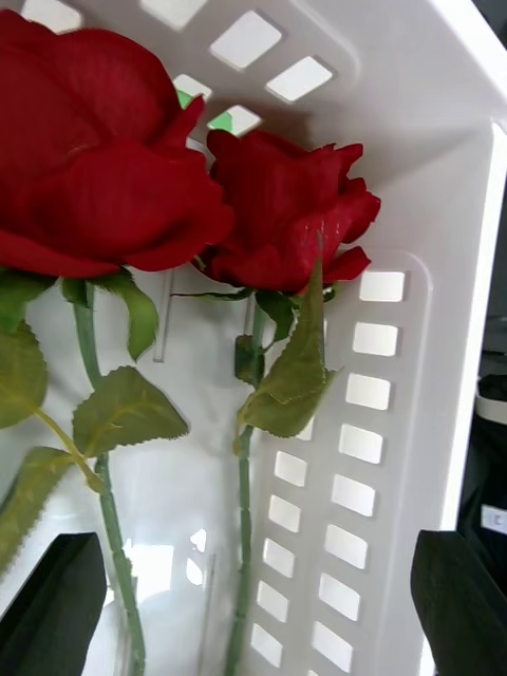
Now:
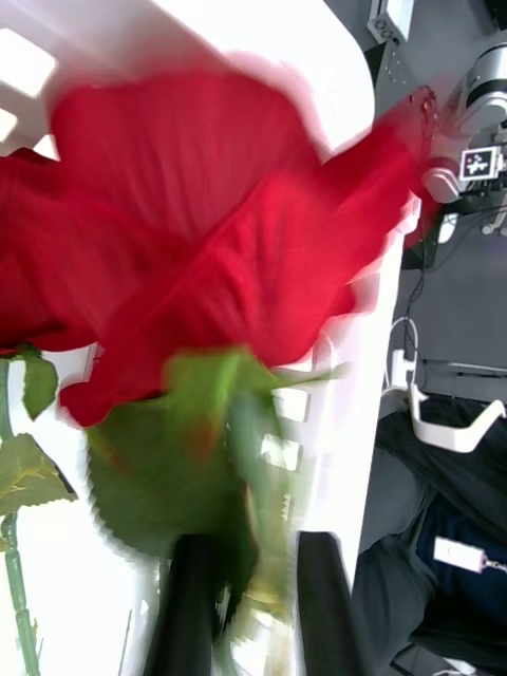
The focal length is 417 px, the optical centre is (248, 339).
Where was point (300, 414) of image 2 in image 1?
[391, 349]
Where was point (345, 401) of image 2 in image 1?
[447, 331]
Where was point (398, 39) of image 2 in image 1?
out of view
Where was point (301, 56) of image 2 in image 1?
out of view
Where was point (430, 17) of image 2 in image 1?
out of view
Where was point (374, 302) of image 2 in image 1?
[480, 216]
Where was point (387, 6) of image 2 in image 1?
out of view
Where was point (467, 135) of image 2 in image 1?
out of view
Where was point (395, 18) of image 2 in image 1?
out of view
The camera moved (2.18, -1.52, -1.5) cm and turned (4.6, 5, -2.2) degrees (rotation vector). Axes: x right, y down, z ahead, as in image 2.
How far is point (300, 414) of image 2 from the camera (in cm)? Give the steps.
Match in image 1: (391, 349)
Lens distortion: small
With the camera's turn undone = (391, 349) rotated by (-4.6, -5, 2.2) degrees = (351, 387)
Shift in x = 351 - 300 = 51 px
Pixels from centre = 351 - 248 = 103 px
Depth = (focal length * move right - pixels from centre * move ahead) / shift = (417 * 2.18 - 103 * (-1.5)) / 51 = (909.06 - (-154.5)) / 51 = 1063.56 / 51 = 20.9 cm
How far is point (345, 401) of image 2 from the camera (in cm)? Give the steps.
Match in image 1: (447, 331)
Lens distortion: small
With the camera's turn undone = (447, 331) rotated by (-4.6, -5, 2.2) degrees = (404, 371)
Shift in x = 404 - 345 = 59 px
Pixels from centre = 404 - 248 = 156 px
Depth = (focal length * move right - pixels from centre * move ahead) / shift = (417 * 2.18 - 156 * (-1.5)) / 59 = (909.06 - (-234)) / 59 = 1143.06 / 59 = 19.4 cm
